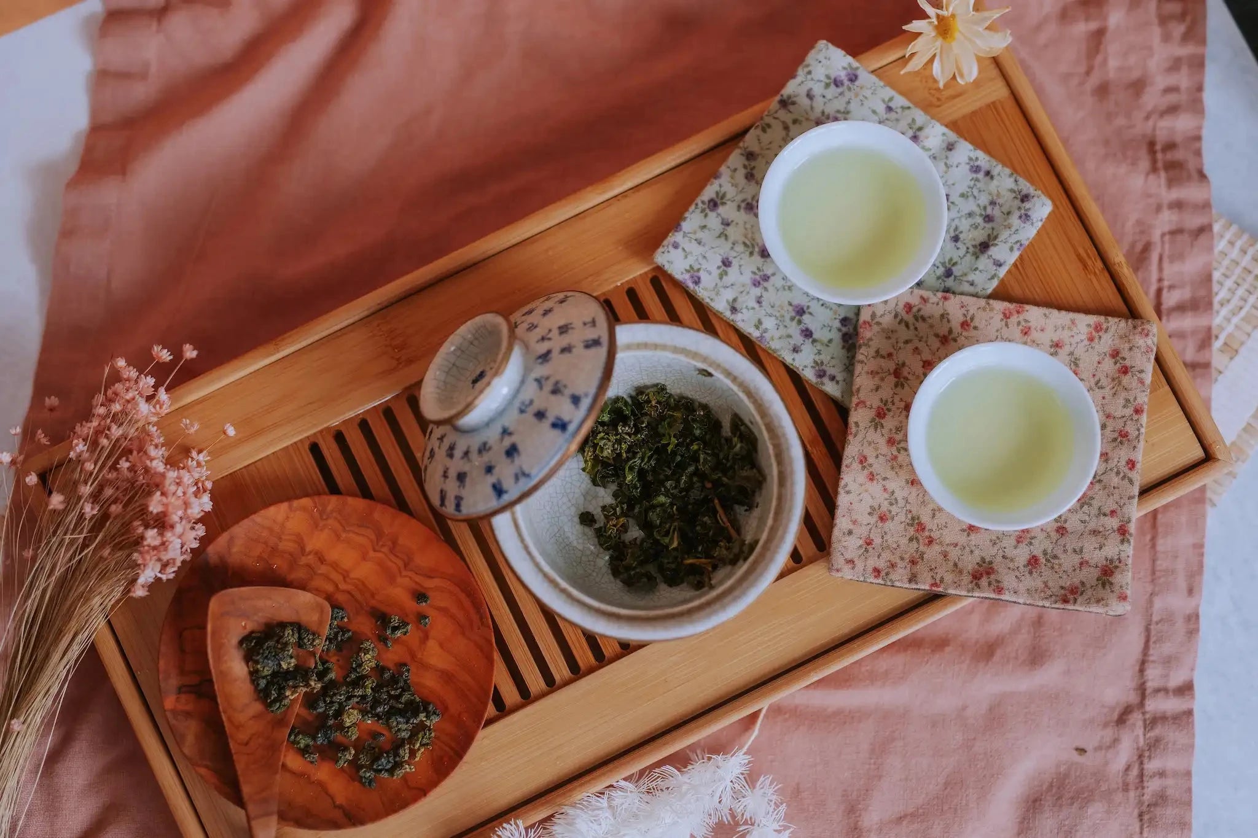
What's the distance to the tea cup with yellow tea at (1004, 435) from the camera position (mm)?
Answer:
~457 millimeters
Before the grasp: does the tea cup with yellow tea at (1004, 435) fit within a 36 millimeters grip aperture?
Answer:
no
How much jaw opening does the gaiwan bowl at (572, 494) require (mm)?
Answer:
~108 millimeters
